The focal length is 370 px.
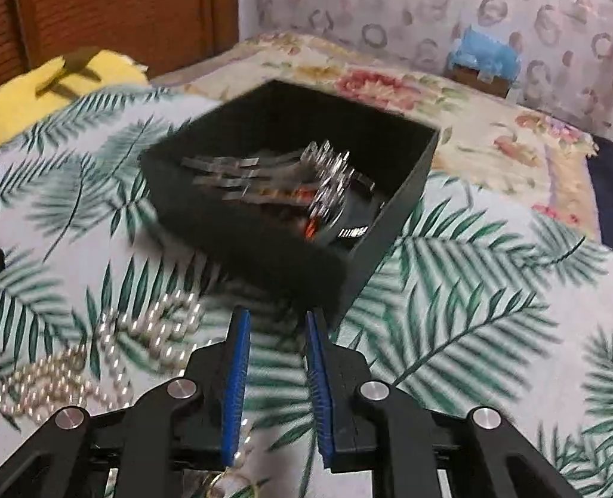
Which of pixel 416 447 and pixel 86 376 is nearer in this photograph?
pixel 416 447

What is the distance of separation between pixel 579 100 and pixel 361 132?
2.005m

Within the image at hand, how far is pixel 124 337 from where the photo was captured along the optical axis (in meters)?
0.169

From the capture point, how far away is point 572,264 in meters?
0.213

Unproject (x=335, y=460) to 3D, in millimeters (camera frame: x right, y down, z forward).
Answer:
(7, 46, 70)

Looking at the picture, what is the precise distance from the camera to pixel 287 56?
3.842 feet

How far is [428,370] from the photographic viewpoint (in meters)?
0.167

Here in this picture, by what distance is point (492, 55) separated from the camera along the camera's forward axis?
1535 mm

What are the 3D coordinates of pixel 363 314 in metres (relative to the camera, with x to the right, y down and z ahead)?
(0.030, 0.034, 0.188)

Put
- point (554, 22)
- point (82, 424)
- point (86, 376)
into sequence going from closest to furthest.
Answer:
point (82, 424) < point (86, 376) < point (554, 22)

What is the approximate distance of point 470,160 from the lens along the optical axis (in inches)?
32.38

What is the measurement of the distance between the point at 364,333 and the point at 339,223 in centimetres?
6.1

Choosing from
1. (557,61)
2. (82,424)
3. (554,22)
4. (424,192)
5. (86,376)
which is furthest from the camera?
(557,61)

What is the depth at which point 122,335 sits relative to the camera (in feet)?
0.556

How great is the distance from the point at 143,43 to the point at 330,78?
24.49 inches

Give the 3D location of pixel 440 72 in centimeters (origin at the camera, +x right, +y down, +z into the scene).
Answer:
(76.8, -96.8, 178.8)

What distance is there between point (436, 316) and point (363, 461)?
0.130 m

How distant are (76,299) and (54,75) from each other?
61.6cm

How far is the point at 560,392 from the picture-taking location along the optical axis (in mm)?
153

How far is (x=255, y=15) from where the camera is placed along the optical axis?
2010mm

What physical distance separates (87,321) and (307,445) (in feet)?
0.429

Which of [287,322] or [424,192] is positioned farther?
[424,192]

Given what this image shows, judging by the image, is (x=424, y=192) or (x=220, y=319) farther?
(x=424, y=192)
